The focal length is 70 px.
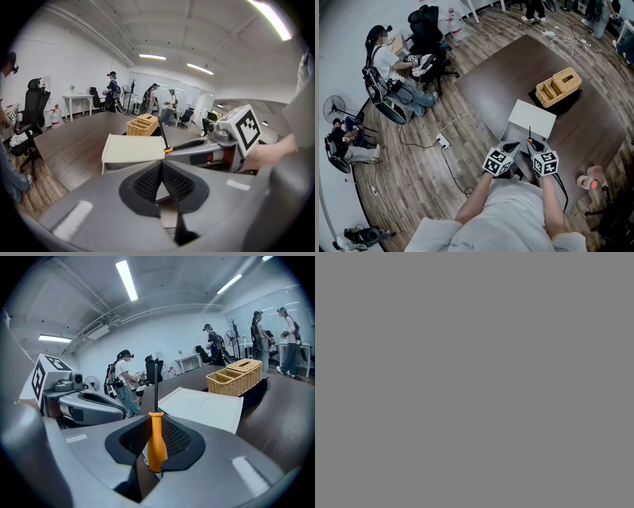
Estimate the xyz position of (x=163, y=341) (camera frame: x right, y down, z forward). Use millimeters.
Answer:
(225, -1547, 2811)

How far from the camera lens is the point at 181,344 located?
2846 mm

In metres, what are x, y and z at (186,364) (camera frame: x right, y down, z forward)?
(1.259, -0.664, 3.112)

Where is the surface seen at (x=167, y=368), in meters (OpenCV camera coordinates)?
(0.407, -0.455, 2.989)

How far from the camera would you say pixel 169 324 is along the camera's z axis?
8.640ft

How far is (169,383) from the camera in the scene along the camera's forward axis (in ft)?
2.19

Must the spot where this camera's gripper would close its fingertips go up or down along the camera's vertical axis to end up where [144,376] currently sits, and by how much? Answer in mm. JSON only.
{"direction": "up", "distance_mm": 225}

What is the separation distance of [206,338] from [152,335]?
242.9cm

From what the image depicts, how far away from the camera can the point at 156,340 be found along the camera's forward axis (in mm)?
2788

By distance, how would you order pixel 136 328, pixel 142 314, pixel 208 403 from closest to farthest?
pixel 208 403
pixel 142 314
pixel 136 328

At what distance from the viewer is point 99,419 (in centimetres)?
7.7

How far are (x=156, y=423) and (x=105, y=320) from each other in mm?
3698

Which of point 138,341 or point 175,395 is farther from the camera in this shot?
point 138,341

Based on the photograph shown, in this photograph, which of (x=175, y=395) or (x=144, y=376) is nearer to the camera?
(x=175, y=395)

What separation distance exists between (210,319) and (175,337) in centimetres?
219.2

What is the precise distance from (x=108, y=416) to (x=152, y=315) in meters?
3.66

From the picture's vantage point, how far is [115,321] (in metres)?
2.14

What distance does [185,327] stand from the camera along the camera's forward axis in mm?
2675

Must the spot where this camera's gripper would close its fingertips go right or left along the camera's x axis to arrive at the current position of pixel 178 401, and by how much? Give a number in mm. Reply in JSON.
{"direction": "right", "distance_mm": 81}

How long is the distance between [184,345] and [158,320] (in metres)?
1.47

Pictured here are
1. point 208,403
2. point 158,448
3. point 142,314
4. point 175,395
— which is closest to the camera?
point 158,448

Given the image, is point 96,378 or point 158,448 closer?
point 158,448

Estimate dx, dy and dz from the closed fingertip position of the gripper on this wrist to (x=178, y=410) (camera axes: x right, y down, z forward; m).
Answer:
(0.069, 0.040, 0.109)

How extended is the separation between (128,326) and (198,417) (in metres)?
3.63

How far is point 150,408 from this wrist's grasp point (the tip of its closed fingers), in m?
0.30

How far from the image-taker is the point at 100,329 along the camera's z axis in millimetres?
2113

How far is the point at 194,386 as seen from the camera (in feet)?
1.48
